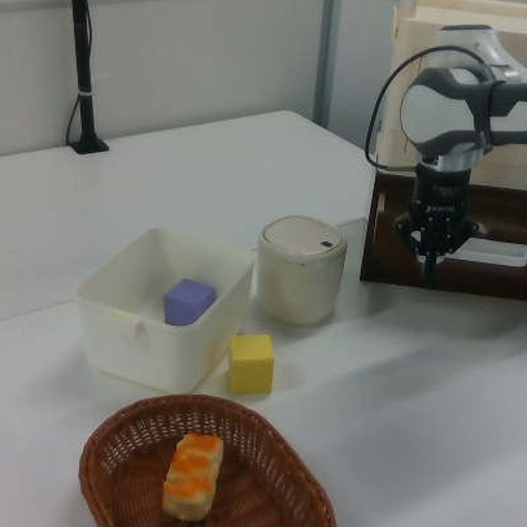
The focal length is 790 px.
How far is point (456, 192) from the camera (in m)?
1.081
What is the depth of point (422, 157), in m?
1.067
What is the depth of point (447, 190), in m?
1.077
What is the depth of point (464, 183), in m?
1.081
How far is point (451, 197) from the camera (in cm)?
108.3
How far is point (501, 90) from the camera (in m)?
0.819
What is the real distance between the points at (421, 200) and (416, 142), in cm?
17.5
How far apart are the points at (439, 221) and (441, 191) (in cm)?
6.1
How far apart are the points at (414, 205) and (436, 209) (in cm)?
3.2
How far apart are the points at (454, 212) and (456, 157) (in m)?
0.100
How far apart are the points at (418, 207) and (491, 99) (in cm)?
29.8
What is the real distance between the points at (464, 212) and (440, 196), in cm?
6.1
